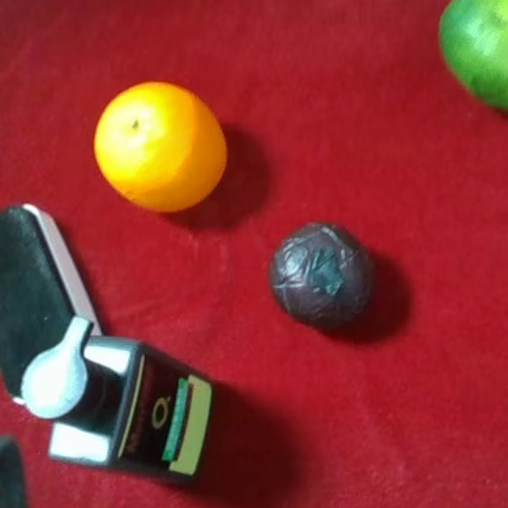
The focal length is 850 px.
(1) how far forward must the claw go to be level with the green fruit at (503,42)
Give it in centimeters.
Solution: roughly 37.1 centimeters
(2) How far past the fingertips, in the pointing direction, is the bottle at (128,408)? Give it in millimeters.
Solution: roughly 253 millimeters
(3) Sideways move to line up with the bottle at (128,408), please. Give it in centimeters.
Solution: left 9.1 centimeters
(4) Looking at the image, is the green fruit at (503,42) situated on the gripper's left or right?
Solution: right
